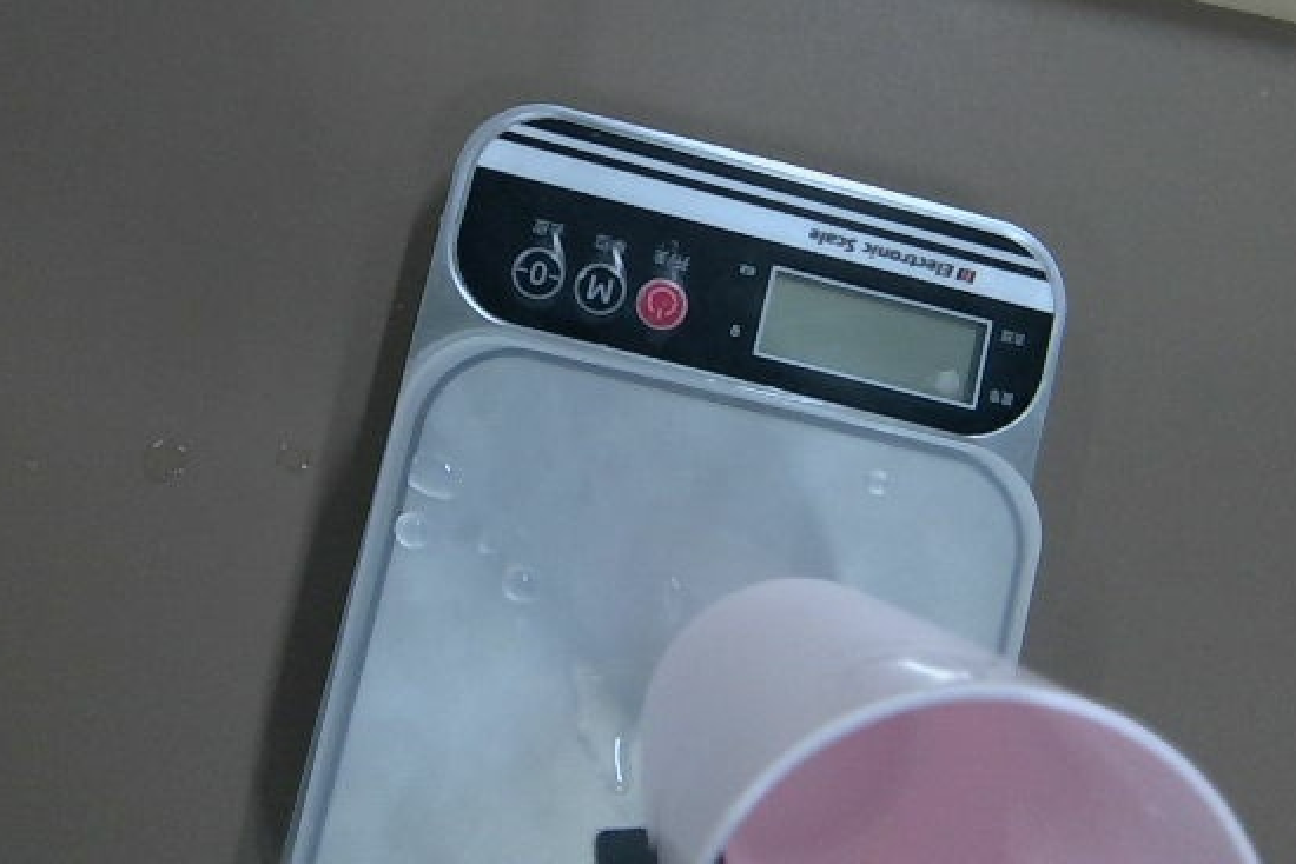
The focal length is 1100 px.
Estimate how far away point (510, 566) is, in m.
0.229
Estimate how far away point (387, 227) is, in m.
0.266
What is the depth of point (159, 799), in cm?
25.6
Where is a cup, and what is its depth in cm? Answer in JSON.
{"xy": [821, 728], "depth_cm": 18.3}
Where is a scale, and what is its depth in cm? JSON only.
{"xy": [705, 370], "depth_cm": 24.9}
